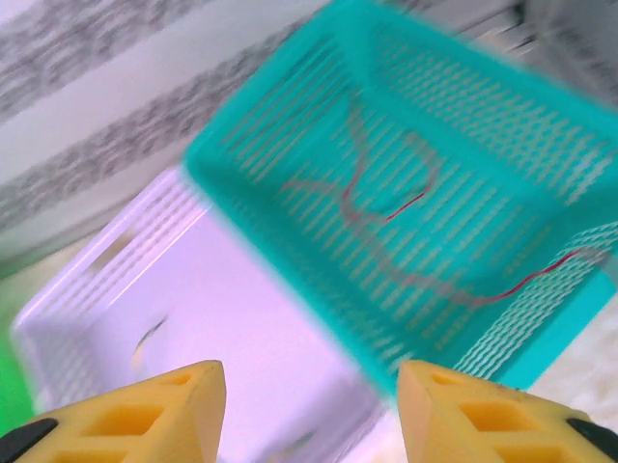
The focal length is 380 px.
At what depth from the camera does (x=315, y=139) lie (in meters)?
0.463

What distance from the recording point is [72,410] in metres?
0.068

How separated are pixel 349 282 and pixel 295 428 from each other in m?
0.152

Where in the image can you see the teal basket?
[280, 116]

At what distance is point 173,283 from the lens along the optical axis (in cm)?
46.2

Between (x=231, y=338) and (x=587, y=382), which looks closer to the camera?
(x=587, y=382)

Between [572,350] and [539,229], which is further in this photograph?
[539,229]

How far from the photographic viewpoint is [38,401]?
14.62 inches

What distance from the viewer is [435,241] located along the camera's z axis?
384 mm

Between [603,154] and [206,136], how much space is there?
0.345 m

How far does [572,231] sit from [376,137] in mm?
218

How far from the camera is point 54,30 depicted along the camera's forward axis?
331 millimetres

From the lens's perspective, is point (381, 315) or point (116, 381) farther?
point (116, 381)

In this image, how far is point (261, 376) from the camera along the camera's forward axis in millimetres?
394

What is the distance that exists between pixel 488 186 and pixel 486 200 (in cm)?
1.5

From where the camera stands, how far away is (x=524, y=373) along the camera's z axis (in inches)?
9.43

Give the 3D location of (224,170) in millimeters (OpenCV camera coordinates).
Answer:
(-92, -71, 411)

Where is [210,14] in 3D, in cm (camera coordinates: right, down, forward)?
(-9.6, -21.4, 36.5)
